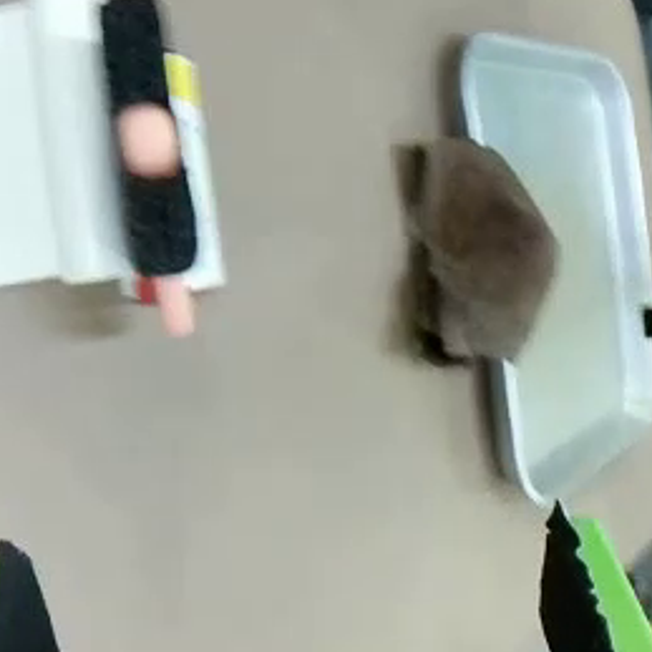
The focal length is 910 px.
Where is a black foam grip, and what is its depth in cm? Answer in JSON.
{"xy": [157, 202], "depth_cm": 24.9}
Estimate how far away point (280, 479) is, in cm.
49.3
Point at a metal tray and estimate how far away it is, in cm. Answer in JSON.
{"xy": [577, 401], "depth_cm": 77.1}
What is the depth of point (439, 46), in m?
0.638
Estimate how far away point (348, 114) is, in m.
0.554
